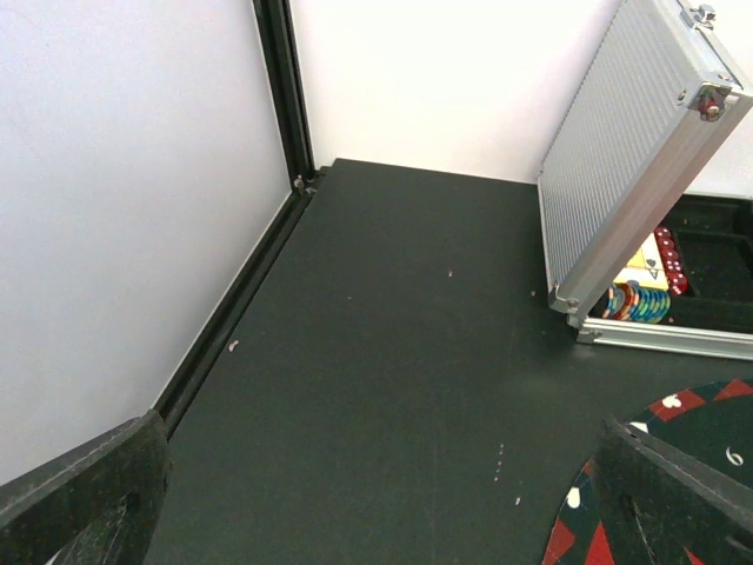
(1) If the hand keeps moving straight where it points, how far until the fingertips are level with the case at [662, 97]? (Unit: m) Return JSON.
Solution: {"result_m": 0.238}
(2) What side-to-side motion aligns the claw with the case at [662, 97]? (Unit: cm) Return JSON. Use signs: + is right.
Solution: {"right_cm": 17.4}
